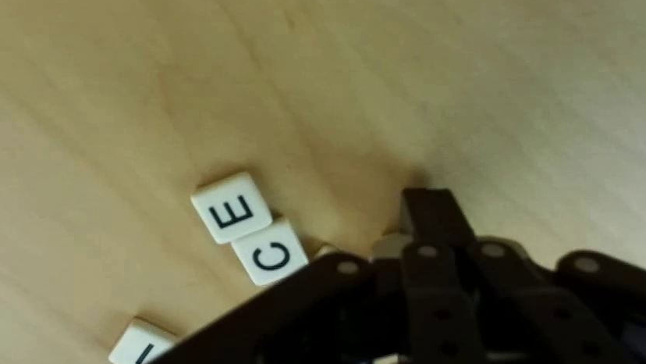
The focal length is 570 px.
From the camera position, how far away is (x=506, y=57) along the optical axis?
152 mm

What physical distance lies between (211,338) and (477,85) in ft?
0.325

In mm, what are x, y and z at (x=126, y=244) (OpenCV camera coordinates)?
(-61, 19, 178)

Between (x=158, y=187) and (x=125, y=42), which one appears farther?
(x=158, y=187)

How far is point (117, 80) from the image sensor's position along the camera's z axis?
0.503 feet

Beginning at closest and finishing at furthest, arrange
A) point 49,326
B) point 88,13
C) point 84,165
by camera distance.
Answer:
point 88,13 → point 84,165 → point 49,326

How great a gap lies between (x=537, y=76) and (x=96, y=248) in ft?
0.458

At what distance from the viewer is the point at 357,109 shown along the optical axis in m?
0.159

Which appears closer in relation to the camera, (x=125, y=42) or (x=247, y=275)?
(x=125, y=42)

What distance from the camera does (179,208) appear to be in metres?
0.172

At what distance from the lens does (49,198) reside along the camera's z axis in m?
0.170

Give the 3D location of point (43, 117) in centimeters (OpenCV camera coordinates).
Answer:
(-7.7, -1.8, 15.8)

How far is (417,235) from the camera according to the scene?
0.142m

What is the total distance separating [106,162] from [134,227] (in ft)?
0.074

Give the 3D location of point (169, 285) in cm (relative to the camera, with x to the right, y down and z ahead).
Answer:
(-4.9, 3.3, 18.6)

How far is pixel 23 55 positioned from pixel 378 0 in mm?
94

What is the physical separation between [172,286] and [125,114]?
2.34 inches

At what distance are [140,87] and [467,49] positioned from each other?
8.8 centimetres

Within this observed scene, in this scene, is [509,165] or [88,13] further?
[509,165]

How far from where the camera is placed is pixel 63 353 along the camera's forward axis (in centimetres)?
19.8

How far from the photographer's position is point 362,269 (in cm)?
12.0

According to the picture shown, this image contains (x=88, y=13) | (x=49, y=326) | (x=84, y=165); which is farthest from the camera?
(x=49, y=326)

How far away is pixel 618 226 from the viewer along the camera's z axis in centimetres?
17.9
